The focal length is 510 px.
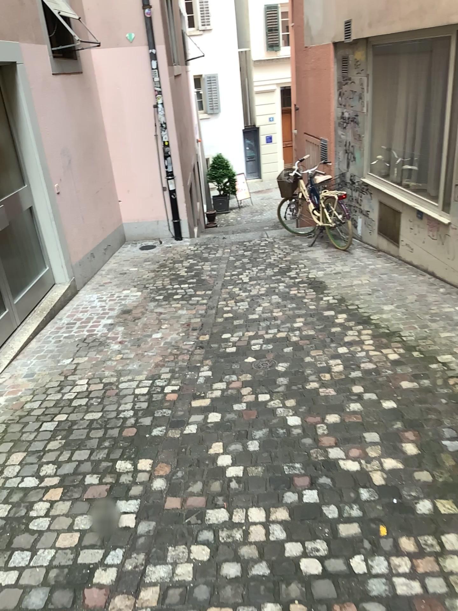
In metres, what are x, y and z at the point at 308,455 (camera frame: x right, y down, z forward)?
(0.41, 0.80, 2.60)

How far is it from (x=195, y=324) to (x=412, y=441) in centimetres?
238

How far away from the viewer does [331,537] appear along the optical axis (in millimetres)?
2086

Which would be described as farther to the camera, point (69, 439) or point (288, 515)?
point (69, 439)

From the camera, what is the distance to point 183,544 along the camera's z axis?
6.88ft

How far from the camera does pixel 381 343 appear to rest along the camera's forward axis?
3.76 metres

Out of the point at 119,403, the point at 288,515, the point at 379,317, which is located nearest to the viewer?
the point at 288,515

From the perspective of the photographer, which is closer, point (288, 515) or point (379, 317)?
point (288, 515)

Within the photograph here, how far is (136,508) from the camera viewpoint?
7.62 feet

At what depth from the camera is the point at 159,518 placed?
226 cm

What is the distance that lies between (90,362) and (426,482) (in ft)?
8.60

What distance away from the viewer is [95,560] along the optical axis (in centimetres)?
204

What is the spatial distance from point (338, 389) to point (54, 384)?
6.56 feet

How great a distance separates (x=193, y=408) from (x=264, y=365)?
0.71 metres

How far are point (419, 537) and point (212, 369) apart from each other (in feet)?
6.27

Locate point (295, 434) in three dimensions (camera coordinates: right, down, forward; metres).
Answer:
(0.37, 0.74, 2.79)

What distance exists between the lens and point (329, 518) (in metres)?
2.18

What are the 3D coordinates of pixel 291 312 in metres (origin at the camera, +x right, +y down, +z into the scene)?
(0.57, 0.13, 4.61)

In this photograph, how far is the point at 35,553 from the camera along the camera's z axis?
210 cm

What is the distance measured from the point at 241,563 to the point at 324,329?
95.4 inches

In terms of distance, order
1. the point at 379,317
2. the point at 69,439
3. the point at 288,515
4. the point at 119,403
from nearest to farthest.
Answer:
the point at 288,515, the point at 69,439, the point at 119,403, the point at 379,317

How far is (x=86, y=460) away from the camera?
8.89 ft
